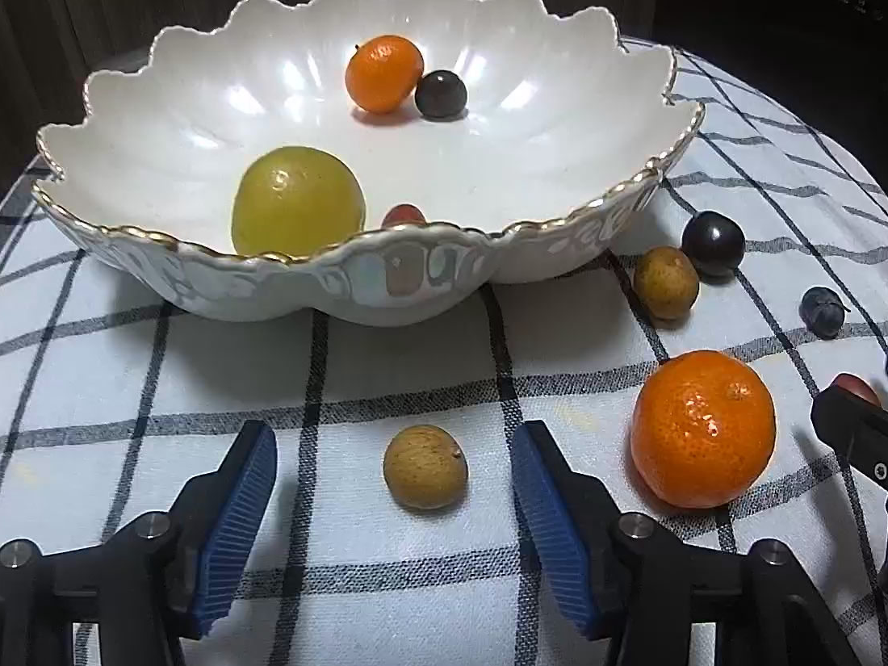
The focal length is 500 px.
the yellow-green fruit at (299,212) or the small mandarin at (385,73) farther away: The small mandarin
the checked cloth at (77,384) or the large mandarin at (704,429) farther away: The checked cloth
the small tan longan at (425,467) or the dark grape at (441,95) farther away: The dark grape
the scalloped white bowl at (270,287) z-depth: 117 millimetres
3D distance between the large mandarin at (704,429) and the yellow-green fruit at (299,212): 131 millimetres
